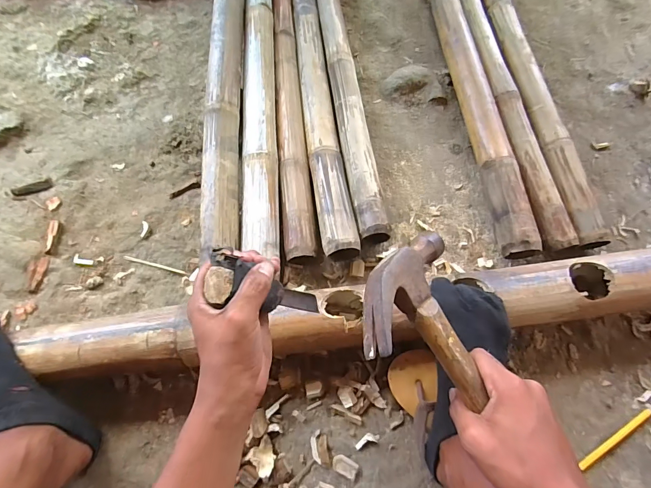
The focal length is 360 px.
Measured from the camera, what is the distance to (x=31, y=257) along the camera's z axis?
53.0cm

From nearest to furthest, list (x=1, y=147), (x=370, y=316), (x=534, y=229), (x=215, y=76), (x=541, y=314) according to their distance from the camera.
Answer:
(x=370, y=316) < (x=541, y=314) < (x=534, y=229) < (x=215, y=76) < (x=1, y=147)

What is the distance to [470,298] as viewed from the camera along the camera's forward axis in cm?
41.3

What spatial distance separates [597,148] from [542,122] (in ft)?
0.420

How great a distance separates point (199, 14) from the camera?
724 mm

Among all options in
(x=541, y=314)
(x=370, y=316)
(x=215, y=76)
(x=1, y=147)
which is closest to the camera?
(x=370, y=316)

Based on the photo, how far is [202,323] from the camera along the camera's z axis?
305mm

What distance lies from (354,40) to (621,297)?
0.610 meters

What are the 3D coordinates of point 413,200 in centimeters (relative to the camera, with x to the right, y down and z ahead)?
(14.1, -7.0, 55.8)

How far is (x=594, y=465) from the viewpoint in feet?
1.497

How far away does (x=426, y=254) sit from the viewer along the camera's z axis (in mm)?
339

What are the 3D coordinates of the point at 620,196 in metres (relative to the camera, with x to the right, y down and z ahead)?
(0.494, -0.080, 0.577)

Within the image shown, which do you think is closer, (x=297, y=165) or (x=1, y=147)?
(x=297, y=165)

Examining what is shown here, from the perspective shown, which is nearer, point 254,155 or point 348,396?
point 348,396

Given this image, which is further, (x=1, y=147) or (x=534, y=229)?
(x=1, y=147)

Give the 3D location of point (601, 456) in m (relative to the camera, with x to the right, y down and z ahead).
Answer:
(0.353, 0.271, 0.457)

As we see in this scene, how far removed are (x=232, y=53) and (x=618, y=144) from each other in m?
0.681

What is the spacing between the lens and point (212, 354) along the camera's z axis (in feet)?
0.942

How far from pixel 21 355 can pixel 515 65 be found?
836 millimetres

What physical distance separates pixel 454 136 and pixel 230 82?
0.382 metres

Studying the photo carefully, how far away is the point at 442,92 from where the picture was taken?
61.3 cm

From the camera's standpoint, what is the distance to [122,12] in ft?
2.314

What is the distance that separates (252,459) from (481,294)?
0.352 m
